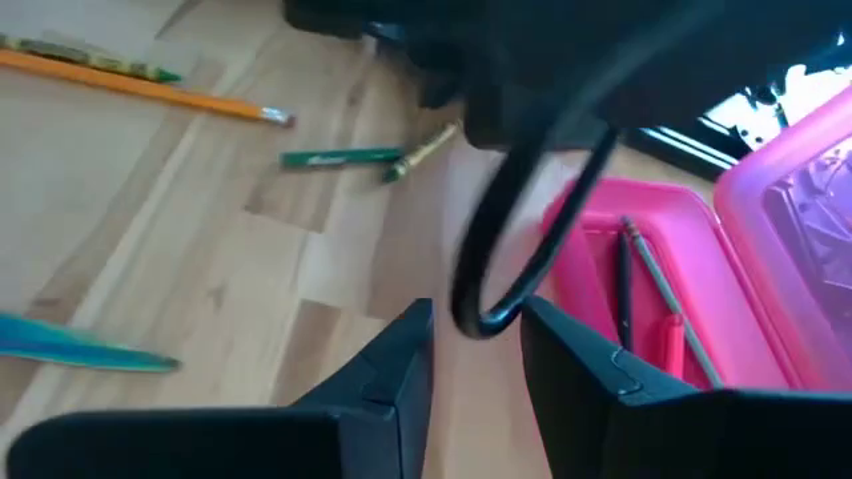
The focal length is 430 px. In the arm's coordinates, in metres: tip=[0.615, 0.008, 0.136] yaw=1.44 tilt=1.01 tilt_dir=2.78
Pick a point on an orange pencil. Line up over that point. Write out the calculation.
Orange pencil: pixel (55, 68)
Going straight down, the gripper lands at: (365, 420)
Offset right in the image ≈ -0.186 m
Offset up in the image ≈ 0.158 m
Image right, in the arm's axes = (cos(yaw), sin(yaw)) = (cos(1.44), sin(1.44)) = (0.130, 0.991)
Image up, in the arm's axes = (-sin(yaw), cos(yaw)) = (-0.991, 0.130)
Move = offset right · image right + offset up · image up = -0.186 · (0.130, 0.991) + 0.158 · (-0.991, 0.130) = (-0.181, -0.164) m
Goal = tip + move = (0.615, 0.008) + (-0.181, -0.164) = (0.434, -0.156) m
Length of the move = √((-0.181)² + (-0.164)²) = 0.244 m
Lined up already (within 0.02 m)? 0.244 ≥ 0.02, so no
